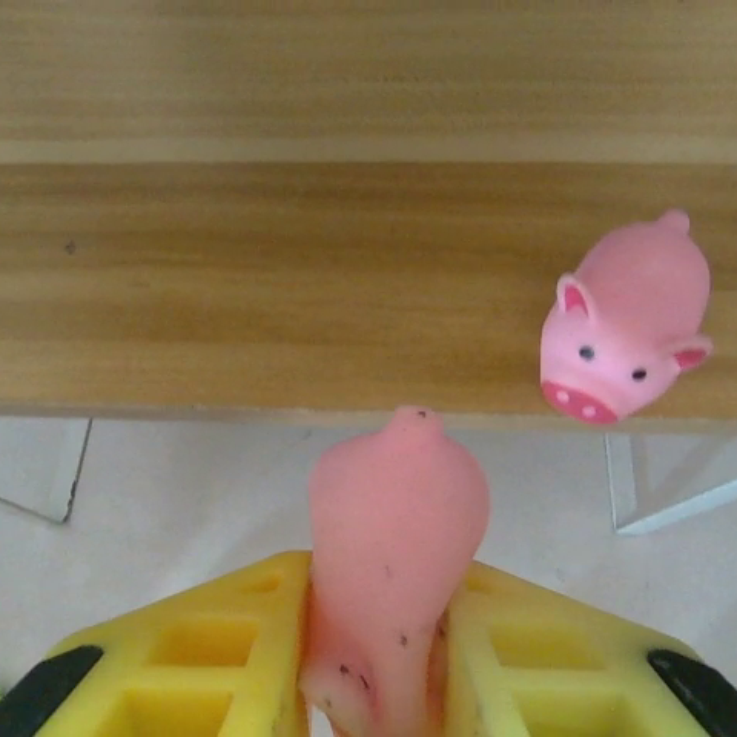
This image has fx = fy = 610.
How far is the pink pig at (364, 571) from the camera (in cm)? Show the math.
Physical size ≈ 2.1 cm
Edge pixels: (310, 569), (463, 575)
Size in pixels = √((463 - 310)² + (575 - 569)²) = 153 px
Depth = focal length × physical size / size in pixels = 610 × 2.1 / 153 = 8.4 cm
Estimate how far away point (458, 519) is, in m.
0.079
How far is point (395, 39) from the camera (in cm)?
19.9
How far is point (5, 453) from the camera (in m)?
0.318
